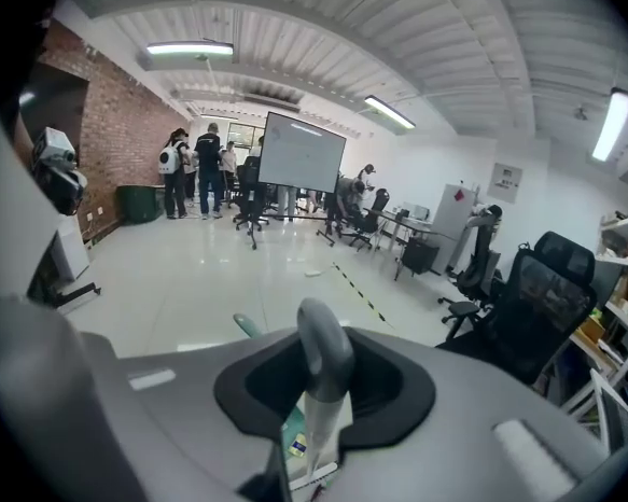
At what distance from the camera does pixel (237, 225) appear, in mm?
It's about 2662 mm away.
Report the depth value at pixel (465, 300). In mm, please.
Around 1722 mm.
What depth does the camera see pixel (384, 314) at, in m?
Maybe 1.404 m.
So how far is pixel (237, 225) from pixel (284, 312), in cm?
Just about 198.9 cm.
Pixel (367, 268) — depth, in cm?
It's about 220.9 cm away.
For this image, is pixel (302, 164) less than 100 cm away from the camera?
no
